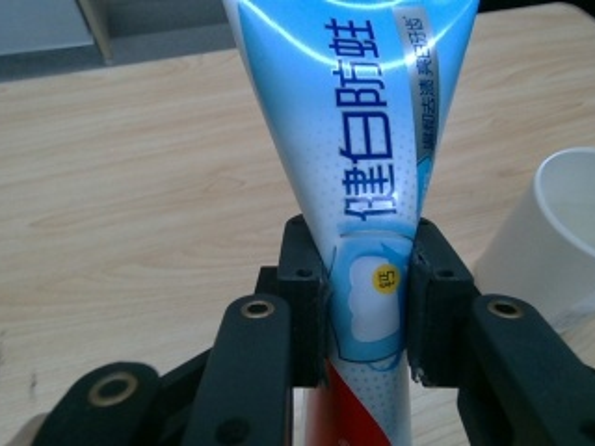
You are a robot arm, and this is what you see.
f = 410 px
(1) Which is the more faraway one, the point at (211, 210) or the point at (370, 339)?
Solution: point at (211, 210)
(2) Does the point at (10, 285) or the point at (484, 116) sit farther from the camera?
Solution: point at (484, 116)
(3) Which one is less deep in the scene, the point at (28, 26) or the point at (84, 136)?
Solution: point at (84, 136)
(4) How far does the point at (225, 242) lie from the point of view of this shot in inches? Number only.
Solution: 11.5
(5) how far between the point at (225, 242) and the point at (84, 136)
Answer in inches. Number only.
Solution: 6.7
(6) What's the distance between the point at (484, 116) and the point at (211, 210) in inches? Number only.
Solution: 10.7
